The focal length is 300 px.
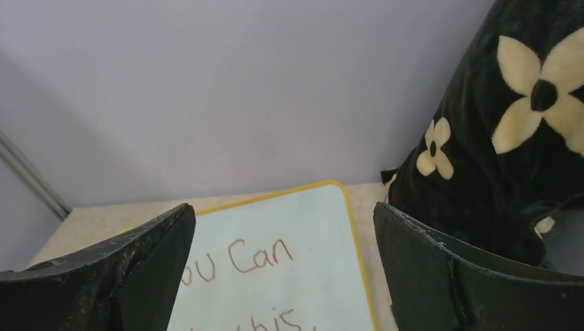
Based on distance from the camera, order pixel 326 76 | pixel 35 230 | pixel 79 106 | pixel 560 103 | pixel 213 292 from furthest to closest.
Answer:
pixel 35 230
pixel 79 106
pixel 326 76
pixel 213 292
pixel 560 103

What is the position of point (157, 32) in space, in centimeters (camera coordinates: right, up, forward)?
(-26.5, 26.4, 57.9)

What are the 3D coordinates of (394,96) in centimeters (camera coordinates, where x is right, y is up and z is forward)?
(22.5, 15.6, 65.0)

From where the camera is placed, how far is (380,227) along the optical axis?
137mm

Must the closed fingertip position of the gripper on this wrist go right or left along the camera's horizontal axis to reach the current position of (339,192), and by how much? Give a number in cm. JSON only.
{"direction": "right", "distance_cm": 7.4}

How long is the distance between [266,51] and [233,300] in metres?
0.46

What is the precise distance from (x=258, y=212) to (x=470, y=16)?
0.52 m

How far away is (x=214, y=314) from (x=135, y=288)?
0.40m

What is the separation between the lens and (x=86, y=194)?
0.86 m

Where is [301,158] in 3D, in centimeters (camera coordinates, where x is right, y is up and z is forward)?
(2.3, 2.2, 76.1)

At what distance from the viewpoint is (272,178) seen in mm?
805

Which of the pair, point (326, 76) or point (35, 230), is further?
point (35, 230)

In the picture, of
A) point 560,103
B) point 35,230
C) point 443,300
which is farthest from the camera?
point 35,230

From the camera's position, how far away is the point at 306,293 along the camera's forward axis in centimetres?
44.1

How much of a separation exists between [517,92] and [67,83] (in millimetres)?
820

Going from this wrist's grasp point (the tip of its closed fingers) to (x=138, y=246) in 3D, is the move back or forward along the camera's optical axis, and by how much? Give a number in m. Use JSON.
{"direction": "back", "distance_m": 0.057}

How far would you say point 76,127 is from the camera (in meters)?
0.72

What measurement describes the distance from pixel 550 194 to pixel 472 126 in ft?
0.39

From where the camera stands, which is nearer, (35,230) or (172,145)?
(172,145)

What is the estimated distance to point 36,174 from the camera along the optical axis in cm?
80.4

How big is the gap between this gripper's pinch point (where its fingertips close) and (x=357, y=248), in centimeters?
32.7

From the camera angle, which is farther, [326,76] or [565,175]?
[326,76]

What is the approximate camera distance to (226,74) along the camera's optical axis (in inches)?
24.71

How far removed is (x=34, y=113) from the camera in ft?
2.28

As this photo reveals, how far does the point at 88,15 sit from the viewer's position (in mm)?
563

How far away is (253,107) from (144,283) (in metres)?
0.60

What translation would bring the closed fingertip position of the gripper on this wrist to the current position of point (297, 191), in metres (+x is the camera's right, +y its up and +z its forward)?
(0.011, -0.014, 0.289)
